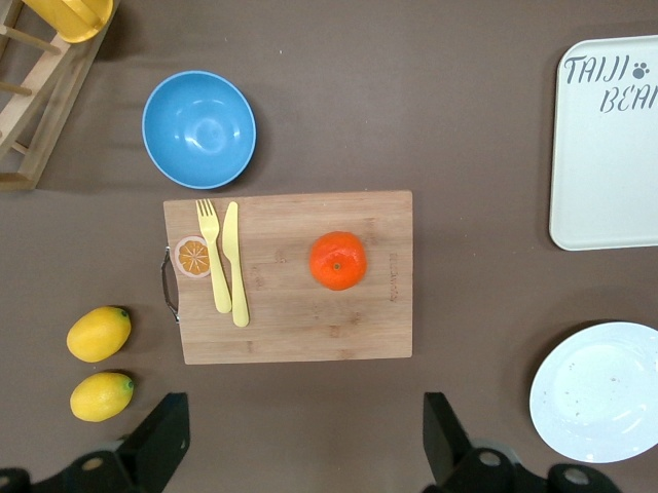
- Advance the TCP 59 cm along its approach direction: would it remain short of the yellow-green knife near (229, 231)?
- nope
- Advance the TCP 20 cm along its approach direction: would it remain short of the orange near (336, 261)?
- yep
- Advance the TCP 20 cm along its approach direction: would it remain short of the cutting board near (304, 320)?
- yep
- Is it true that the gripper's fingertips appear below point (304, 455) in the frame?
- Nope.
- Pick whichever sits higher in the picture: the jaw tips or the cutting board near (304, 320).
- In the picture, the cutting board near (304, 320) appears higher than the jaw tips.
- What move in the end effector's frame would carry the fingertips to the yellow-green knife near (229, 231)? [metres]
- The gripper should go 0.127 m to the left, 0.056 m up and 0.374 m forward.
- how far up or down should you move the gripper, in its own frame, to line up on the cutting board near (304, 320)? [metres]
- The gripper's vertical error to the cutting board near (304, 320), expressed in its own frame, is 0.071 m down.
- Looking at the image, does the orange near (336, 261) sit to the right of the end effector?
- yep
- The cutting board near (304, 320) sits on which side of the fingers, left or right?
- From what I can see, left.
